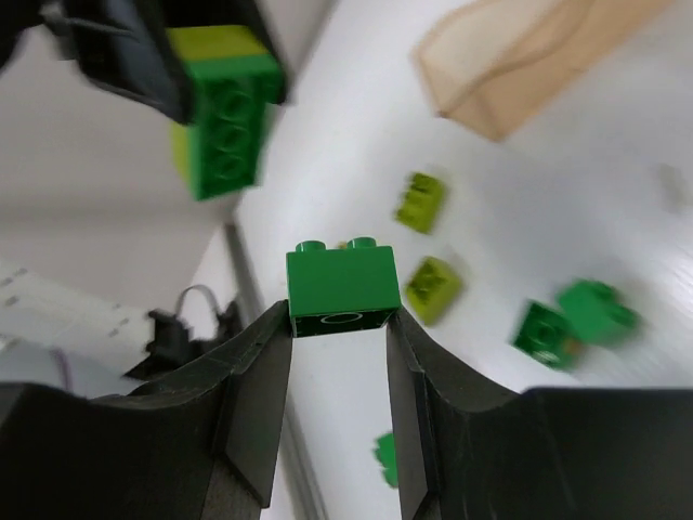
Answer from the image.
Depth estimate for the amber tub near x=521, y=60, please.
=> Depth: 32.5 centimeters.
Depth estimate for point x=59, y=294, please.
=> Depth: 43.5 centimeters.
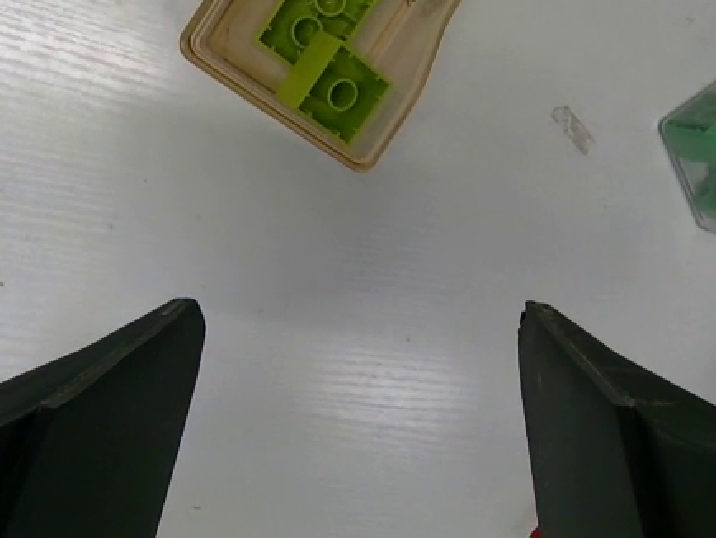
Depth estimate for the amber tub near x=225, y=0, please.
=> Depth: 26.7 centimeters.
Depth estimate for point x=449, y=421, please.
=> Depth: 36.2 centimeters.
